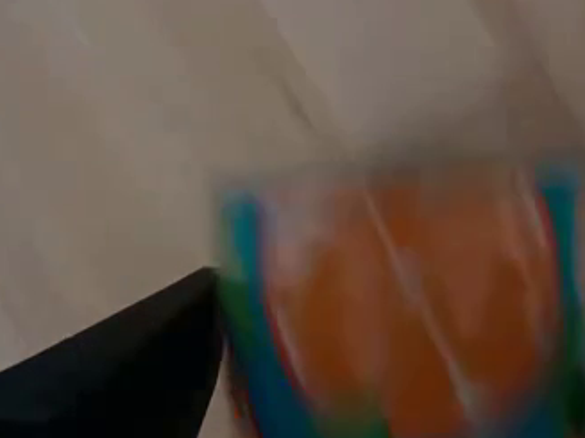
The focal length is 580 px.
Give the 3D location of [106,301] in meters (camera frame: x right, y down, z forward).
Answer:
(-0.044, 0.020, 0.146)

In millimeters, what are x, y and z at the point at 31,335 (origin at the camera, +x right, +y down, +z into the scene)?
(-62, 28, 150)

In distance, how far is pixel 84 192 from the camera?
0.477 ft

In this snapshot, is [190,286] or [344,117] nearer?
[190,286]

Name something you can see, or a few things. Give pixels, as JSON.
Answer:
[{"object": "can", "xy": [408, 329]}]

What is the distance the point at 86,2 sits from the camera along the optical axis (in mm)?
143

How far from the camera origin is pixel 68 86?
14.5cm

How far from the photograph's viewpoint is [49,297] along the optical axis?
148 mm

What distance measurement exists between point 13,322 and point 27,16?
0.243 ft

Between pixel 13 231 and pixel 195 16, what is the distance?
0.224 feet

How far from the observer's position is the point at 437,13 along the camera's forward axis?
0.128 m

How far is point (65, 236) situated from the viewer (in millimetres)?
147

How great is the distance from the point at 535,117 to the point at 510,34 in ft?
0.064

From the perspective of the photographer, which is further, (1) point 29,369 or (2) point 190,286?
(2) point 190,286

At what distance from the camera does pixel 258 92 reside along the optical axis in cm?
13.6

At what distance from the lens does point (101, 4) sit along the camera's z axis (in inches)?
5.62

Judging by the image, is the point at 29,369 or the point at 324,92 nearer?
the point at 29,369
